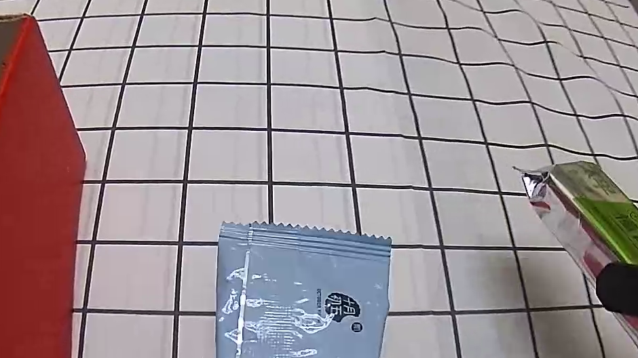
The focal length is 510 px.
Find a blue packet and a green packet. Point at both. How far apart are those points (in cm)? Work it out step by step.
Blue packet: at (302, 297), depth ≈ 15.4 cm
Green packet: at (581, 206), depth ≈ 18.2 cm
Offset in the image plane ≈ 11.9 cm
Depth offset = 18.2 − 15.4 = 2.8 cm
Straight-line distance = √(offset in the image plane² + depth offset²) = √(11.9² + 2.8²) = 12.2 cm
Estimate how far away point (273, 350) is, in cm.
14.6
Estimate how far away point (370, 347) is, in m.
0.149
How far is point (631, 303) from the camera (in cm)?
15.0
